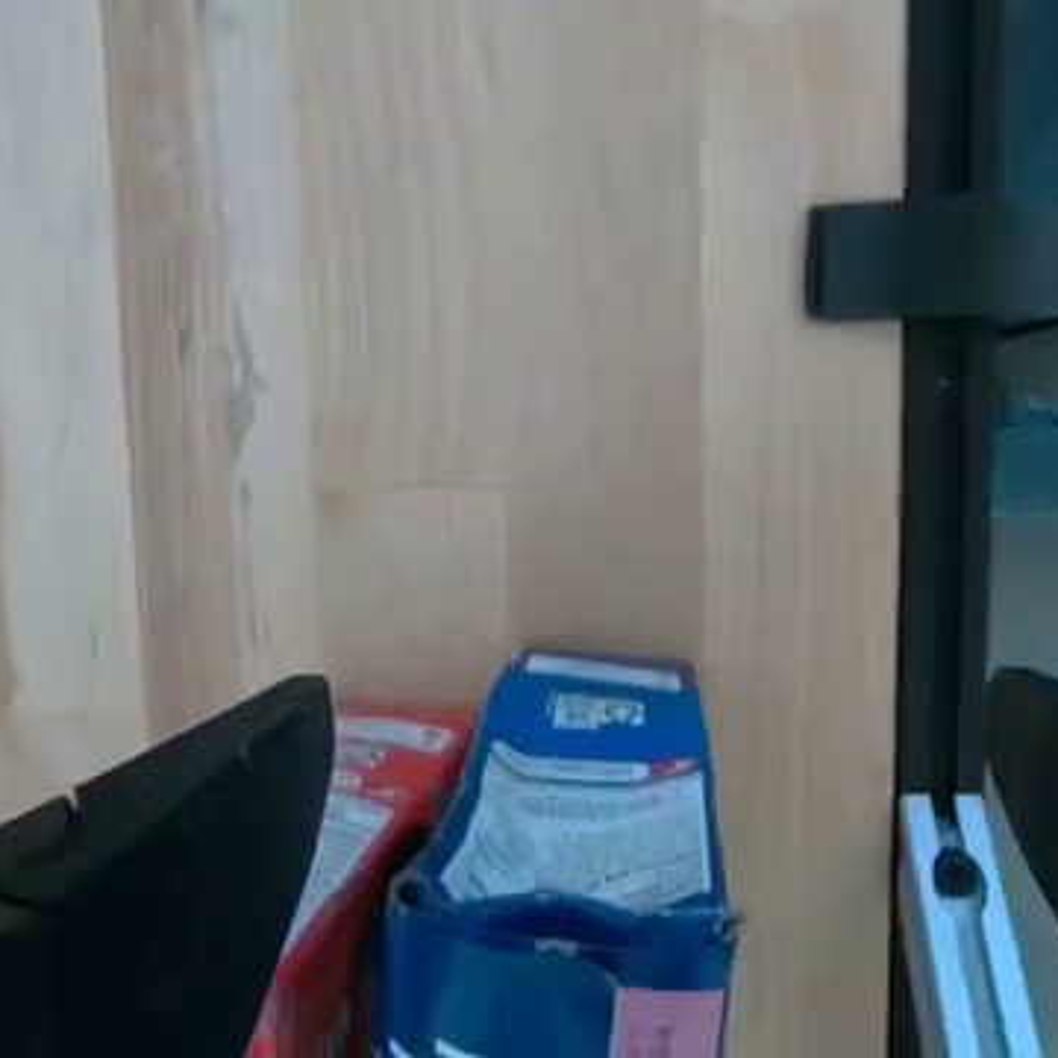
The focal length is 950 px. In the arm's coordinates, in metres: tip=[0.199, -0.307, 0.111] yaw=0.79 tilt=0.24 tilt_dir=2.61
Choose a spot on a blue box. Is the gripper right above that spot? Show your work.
Blue box: pixel (565, 839)
Going straight down, the gripper lands at: (640, 562)
Gap right in the picture: about -0.012 m
Gap up in the picture: about -0.026 m
Picture right, in the arm's axes = (cos(yaw), sin(yaw)) = (cos(0.79), sin(0.79)) = (0.704, 0.710)
Picture up, in the arm's axes = (-sin(yaw), cos(yaw)) = (-0.710, 0.704)
Move = gap right * picture right + gap up * picture up = -0.012 * (0.704, 0.710) + (-0.026) * (-0.710, 0.704) = (0.010, -0.027) m
Target = tip + move = (0.199, -0.307) + (0.010, -0.027) = (0.209, -0.334) m
Length of the move = sqrt(0.010^2 + (-0.027)^2) = 0.029 m
Lined up (within 0.02 m)? 0.029 >= 0.02, so no
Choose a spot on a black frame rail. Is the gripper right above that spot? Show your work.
Black frame rail: pixel (944, 442)
Going straight down, the gripper lands at: (640, 562)
Gap right in the picture: about 0.068 m
Gap up in the picture: about 0.028 m
Picture right, in the arm's axes = (cos(yaw), sin(yaw)) = (cos(0.79), sin(0.79)) = (0.704, 0.710)
Picture up, in the arm's axes = (-sin(yaw), cos(yaw)) = (-0.710, 0.704)
Move = gap right * picture right + gap up * picture up = 0.068 * (0.704, 0.710) + 0.028 * (-0.710, 0.704) = (0.028, 0.068) m
Target = tip + move = (0.199, -0.307) + (0.028, 0.068) = (0.227, -0.239) m
Length of the move = sqrt(0.028^2 + 0.068^2) = 0.074 m
Lined up (within 0.02 m)? 0.074 >= 0.02, so no
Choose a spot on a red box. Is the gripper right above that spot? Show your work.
Red box: pixel (365, 824)
Going straight down, the gripper lands at: (640, 562)
Gap right in the picture: about -0.049 m
Gap up in the picture: about -0.037 m
Picture right, in the arm's axes = (cos(yaw), sin(yaw)) = (cos(0.79), sin(0.79)) = (0.704, 0.710)
Picture up, in the arm's axes = (-sin(yaw), cos(yaw)) = (-0.710, 0.704)
Move = gap right * picture right + gap up * picture up = -0.049 * (0.704, 0.710) + (-0.037) * (-0.710, 0.704) = (-0.008, -0.061) m
Target = tip + move = (0.199, -0.307) + (-0.008, -0.061) = (0.191, -0.368) m
Length of the move = sqrt((-0.008)^2 + (-0.061)^2) = 0.062 m
Lined up (within 0.02 m)? 0.062 >= 0.02, so no
